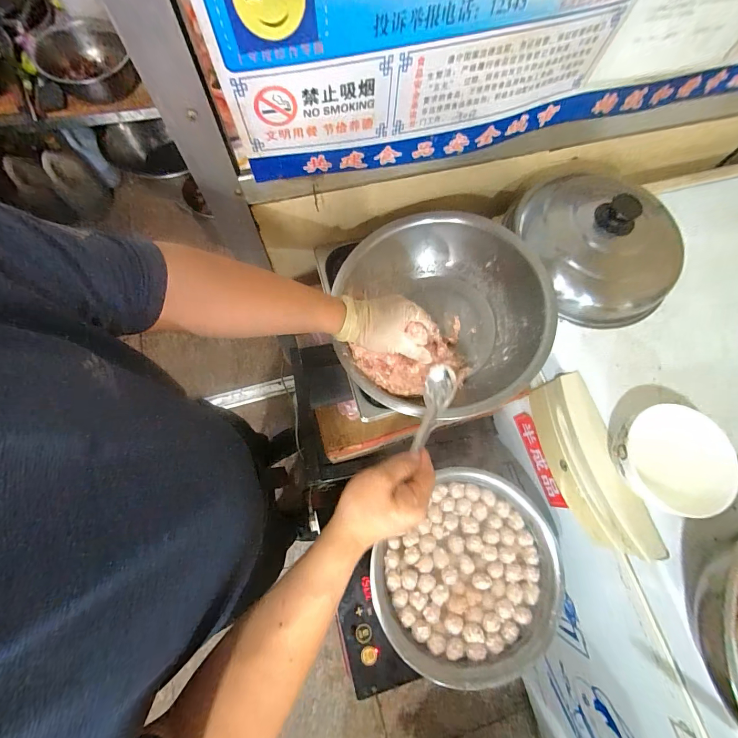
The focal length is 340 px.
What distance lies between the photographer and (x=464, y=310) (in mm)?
598

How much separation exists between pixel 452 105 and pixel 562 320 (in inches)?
13.44

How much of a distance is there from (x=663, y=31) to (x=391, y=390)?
55.2 cm

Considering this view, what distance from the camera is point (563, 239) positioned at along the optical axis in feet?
1.823

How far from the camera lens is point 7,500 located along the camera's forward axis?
0.563ft

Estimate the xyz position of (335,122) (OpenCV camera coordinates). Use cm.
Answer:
(-3.7, -27.5, 38.3)

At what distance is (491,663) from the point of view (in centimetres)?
56.0

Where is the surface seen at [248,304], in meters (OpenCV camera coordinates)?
(-0.134, -0.072, 0.385)

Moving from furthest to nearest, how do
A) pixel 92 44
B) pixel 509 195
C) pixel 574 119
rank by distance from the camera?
pixel 92 44, pixel 509 195, pixel 574 119

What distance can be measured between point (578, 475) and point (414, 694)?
113.0cm

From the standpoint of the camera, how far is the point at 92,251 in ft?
0.863

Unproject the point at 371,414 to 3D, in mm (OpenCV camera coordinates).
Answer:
(4, 72, 544)

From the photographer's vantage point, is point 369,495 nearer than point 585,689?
Yes

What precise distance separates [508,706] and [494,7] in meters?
1.697

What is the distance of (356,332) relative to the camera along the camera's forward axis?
44.5 cm

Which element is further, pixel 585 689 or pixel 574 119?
pixel 585 689

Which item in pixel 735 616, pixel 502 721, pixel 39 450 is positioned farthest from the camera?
pixel 502 721

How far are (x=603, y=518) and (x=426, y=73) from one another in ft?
2.022

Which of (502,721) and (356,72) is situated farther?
(502,721)

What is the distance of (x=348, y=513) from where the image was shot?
0.327 meters

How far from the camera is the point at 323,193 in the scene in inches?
20.32

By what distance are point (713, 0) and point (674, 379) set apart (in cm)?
46.2

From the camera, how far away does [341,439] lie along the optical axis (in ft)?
1.924
